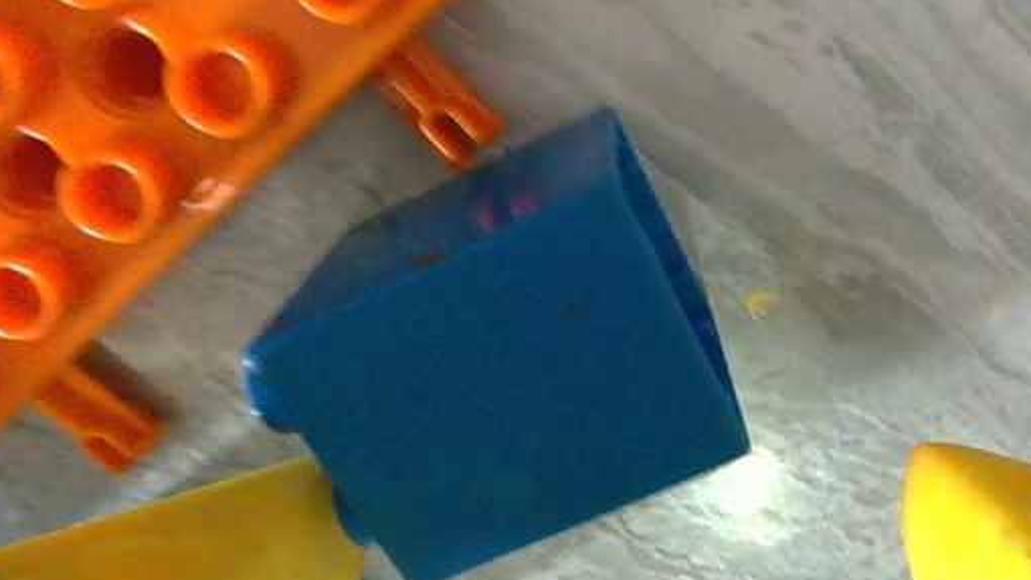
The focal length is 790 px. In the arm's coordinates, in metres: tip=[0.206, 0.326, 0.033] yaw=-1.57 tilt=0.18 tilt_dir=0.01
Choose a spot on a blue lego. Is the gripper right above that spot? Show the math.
Blue lego: at (504, 352)
Spot straight below the gripper: (633, 408)
Gap right in the image ≈ -0.012 m
Gap up in the image ≈ 0.026 m
Image right, in the arm's axes = (cos(yaw), sin(yaw)) = (cos(-1.57), sin(-1.57)) = (0.001, -1.000)
Image up, in the arm's axes = (-sin(yaw), cos(yaw)) = (1.000, 0.001)
Move = gap right × image right + gap up × image up = -0.012 × (0.001, -1.000) + 0.026 × (1.000, 0.001) = (0.026, 0.012) m
New position = tip + move = (0.206, 0.326) + (0.026, 0.012) = (0.232, 0.338) m
Distance to move = √(0.026² + 0.012²) = 0.029 m
Lined up (within 0.02 m)? 0.029 ≥ 0.02, so no
